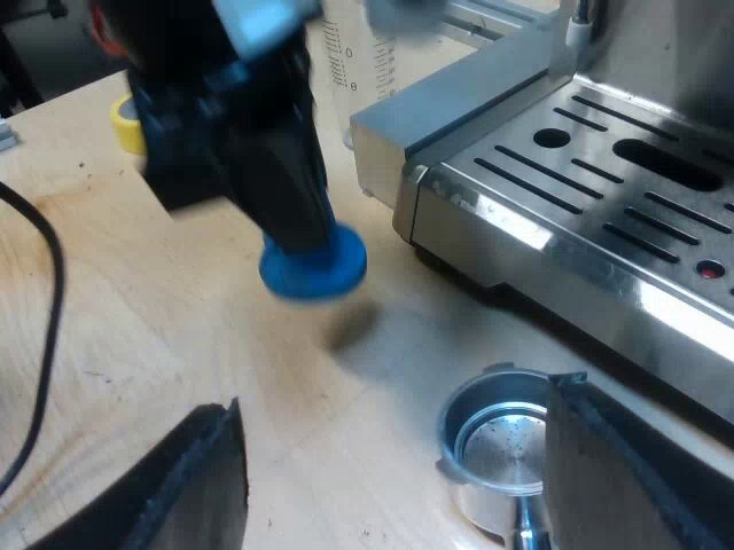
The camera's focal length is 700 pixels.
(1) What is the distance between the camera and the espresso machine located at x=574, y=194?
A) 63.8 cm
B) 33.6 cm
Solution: B
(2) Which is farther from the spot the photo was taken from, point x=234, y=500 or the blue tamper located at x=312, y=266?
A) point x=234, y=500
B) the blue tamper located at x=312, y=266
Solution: B
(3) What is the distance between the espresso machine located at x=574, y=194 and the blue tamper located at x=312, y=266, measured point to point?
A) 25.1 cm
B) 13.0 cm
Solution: B
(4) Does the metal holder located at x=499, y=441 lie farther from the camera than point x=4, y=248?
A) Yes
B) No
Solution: B
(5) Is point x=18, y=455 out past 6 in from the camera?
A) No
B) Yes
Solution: B
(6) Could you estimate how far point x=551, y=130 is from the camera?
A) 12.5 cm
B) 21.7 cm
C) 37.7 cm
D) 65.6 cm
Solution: C
